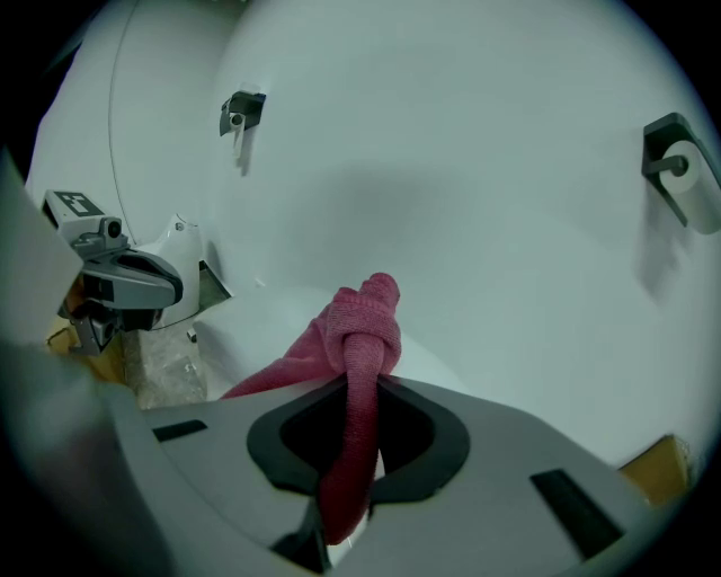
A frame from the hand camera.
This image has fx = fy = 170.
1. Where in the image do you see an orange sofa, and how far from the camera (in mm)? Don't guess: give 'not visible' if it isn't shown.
not visible
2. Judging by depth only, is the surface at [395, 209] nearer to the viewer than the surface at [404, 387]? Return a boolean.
False
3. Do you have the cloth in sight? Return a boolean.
True
